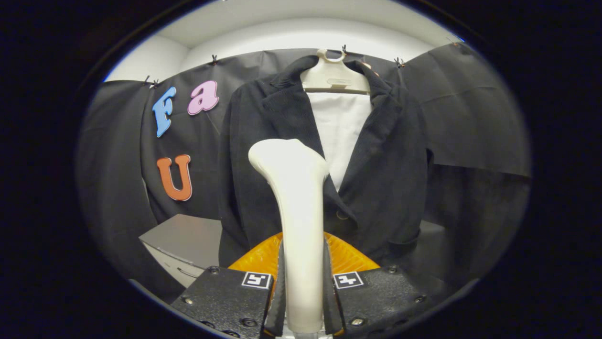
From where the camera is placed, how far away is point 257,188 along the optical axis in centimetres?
22.0

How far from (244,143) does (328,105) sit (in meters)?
0.150

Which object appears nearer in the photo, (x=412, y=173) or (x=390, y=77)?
(x=412, y=173)

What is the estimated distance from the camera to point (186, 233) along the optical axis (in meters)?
0.395

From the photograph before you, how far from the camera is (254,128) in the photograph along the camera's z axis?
22.6cm

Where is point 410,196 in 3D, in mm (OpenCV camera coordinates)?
(192, 53, 217)

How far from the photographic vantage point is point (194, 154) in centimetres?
64.9

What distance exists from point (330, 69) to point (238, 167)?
275 mm

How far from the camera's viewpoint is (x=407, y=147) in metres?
0.221

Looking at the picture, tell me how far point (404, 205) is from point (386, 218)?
0.045 metres

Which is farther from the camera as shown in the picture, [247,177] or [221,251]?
[221,251]

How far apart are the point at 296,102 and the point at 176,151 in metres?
0.795

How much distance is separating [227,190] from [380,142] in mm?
279

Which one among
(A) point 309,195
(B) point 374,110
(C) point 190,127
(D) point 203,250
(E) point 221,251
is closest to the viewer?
(A) point 309,195

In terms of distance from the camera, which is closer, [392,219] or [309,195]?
[309,195]

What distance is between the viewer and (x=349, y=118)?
0.222m

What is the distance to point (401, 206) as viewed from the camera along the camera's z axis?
21.6 cm

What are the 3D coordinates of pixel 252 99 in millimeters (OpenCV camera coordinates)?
(-86, -139, 232)

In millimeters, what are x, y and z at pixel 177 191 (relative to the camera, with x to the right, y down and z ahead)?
(-712, 139, 659)

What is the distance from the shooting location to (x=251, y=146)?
0.225 m

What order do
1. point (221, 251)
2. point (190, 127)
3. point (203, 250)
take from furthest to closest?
point (190, 127) → point (203, 250) → point (221, 251)

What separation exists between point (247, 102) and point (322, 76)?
149 millimetres

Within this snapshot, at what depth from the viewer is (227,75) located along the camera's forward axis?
598mm
